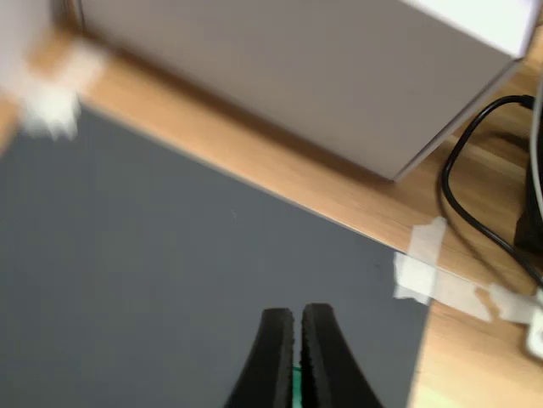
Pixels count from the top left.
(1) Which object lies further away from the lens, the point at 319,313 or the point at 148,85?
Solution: the point at 148,85
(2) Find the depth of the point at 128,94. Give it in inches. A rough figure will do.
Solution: 19 in
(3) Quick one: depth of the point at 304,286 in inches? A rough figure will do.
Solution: 17 in
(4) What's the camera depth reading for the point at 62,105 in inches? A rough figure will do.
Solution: 18 in
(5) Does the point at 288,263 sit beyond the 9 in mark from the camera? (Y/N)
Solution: Y
